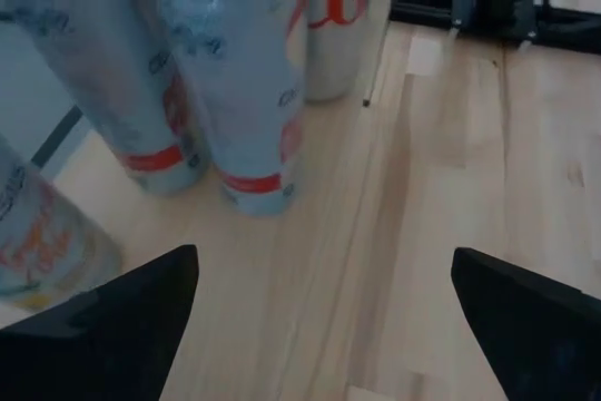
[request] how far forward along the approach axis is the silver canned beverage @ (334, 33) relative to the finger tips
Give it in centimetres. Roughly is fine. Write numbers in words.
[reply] Sixteen centimetres.
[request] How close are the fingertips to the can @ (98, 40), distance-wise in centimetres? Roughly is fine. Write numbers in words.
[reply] Thirteen centimetres.
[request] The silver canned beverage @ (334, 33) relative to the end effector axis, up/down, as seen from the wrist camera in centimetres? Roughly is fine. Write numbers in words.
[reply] Up eight centimetres.
